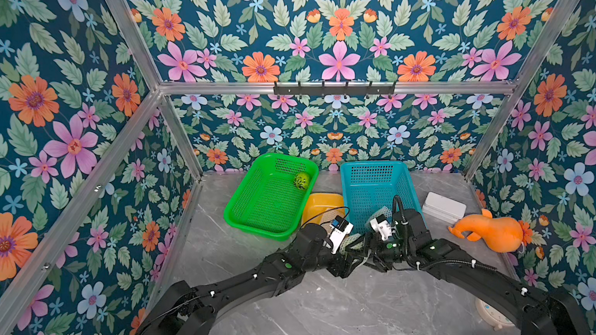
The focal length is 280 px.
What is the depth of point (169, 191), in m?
1.067
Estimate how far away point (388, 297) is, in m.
0.892
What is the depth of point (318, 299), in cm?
88.8
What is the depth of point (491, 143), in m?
1.110
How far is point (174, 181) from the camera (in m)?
1.103
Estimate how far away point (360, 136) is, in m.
1.130
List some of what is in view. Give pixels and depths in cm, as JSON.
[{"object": "dark speckled custard apple", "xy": [301, 181], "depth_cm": 111.1}, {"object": "green plastic basket", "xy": [268, 203], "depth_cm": 111.7}, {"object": "orange toy duck", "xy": [498, 234], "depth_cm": 93.8}]
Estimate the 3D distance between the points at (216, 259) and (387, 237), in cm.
58.3
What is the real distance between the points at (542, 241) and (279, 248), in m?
0.808
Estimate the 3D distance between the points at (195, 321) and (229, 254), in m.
0.577
